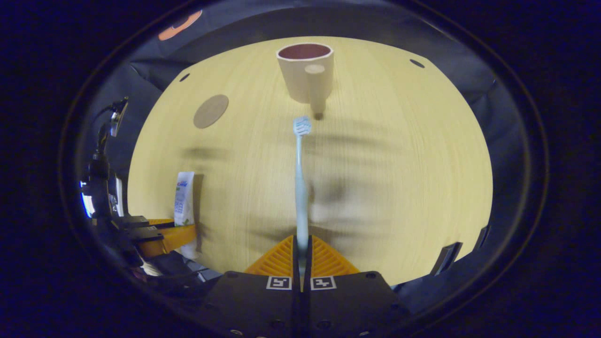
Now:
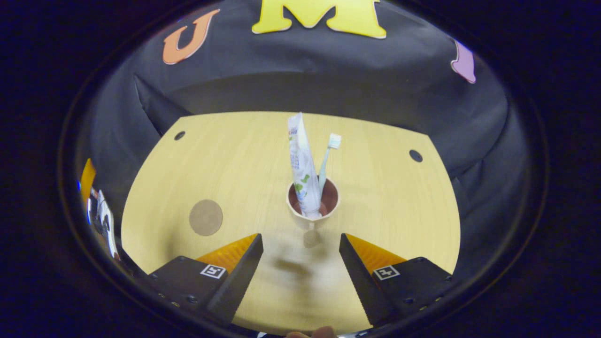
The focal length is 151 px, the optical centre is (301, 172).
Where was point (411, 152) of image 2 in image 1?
[412, 60]
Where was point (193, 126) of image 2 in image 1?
[196, 69]
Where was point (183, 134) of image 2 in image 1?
[187, 76]
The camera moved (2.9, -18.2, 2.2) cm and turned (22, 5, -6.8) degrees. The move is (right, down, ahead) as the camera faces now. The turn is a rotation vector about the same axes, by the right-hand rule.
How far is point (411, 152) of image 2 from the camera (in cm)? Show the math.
In image 1: (412, 60)
Lens distortion: too large to triangulate
Depth ≈ 38.8 cm
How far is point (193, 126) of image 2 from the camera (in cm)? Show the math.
In image 1: (196, 69)
Lens distortion: too large to triangulate
Depth ≈ 47.6 cm
